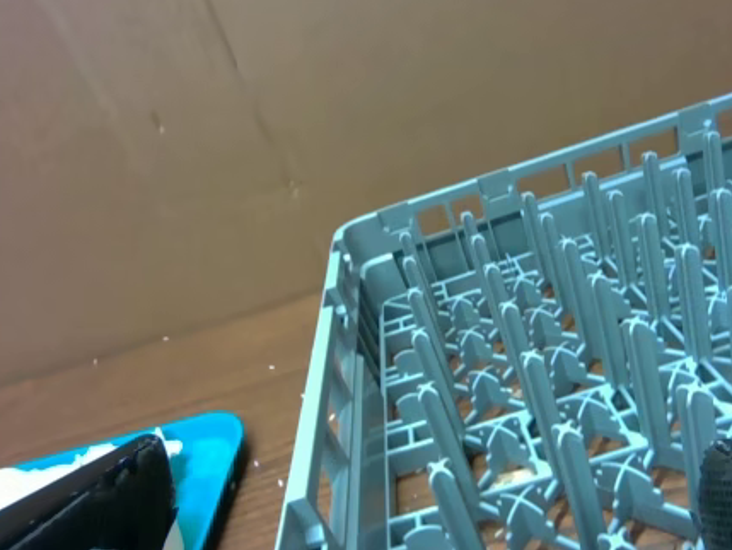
[request] how far left or right do the fingers have to go to be in line with the dish rack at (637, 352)
Measure in inches.
[reply] right 3.9 inches
[request] tcp to the dish rack along the approach axis, how far
Measure in inches.
[reply] 6.1 inches
